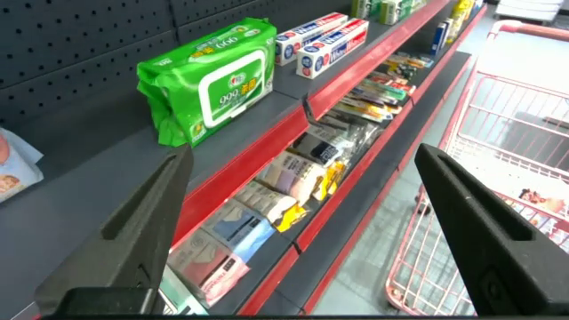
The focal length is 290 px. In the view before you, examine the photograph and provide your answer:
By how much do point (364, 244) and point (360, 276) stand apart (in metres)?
0.152

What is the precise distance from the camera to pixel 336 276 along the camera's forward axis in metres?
1.195

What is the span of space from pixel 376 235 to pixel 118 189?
120.4cm

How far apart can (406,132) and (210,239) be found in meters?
1.318

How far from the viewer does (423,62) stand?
55.30 inches

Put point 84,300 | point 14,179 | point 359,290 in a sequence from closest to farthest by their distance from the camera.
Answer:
point 84,300, point 14,179, point 359,290

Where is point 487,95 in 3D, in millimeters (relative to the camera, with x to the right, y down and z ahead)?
(1577, -532, 2206)

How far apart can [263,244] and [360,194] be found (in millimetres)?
704

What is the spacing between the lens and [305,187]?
0.813m

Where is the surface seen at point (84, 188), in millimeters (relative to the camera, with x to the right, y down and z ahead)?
(-227, 27, 340)

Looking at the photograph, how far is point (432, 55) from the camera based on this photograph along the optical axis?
145.4cm

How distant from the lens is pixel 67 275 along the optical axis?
0.069m

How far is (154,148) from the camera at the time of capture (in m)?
0.381

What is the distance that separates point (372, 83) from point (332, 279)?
83.6 cm

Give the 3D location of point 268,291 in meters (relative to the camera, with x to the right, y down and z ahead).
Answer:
(-0.030, 0.298, 0.692)

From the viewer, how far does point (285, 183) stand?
836mm

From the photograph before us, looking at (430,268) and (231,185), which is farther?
(430,268)

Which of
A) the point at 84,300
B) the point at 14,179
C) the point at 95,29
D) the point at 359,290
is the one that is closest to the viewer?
the point at 84,300

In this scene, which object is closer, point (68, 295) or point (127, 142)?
point (68, 295)

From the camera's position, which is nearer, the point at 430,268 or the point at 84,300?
the point at 84,300

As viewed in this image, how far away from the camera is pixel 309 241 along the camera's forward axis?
790 millimetres

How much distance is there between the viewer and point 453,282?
1.189 m

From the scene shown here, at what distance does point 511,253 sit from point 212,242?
0.695m
